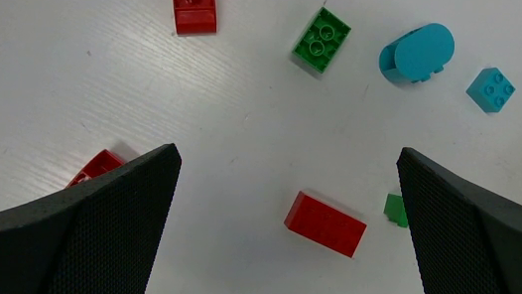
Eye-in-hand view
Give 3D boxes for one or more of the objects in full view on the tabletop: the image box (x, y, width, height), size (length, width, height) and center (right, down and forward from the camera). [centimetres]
green toy block: [293, 8, 58, 66]; [4.8, 3.2, 2.1]; [5.1, -9.0, 32.1] cm
blue toy block: [379, 23, 76, 59]; [6.4, 4.2, 3.1]; [13.6, -8.0, 33.0] cm
blue toy block: [466, 68, 49, 45]; [3.3, 3.3, 2.1]; [22.0, -5.3, 35.0] cm

